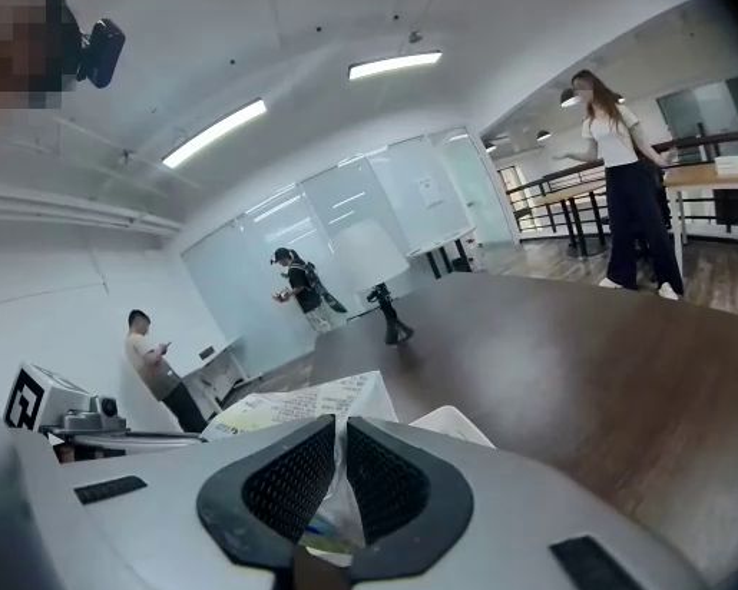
range delta the surface at (330, 176) minus the surface at (538, 371) (meters) ... 2.48
nearest to cam (the surface at (483, 443)|the surface at (277, 121)) ... surface at (483, 443)
the surface at (447, 173)–the surface at (525, 234) distance (meters) ... 1.74
distance camera to the surface at (525, 234) (meters) ... 3.44
the surface at (268, 358) depth (meters) ... 2.91
measured depth of the surface at (447, 173) (meters) ... 3.15
est. distance the surface at (330, 176) to the surface at (538, 371) (meters) ... 3.15
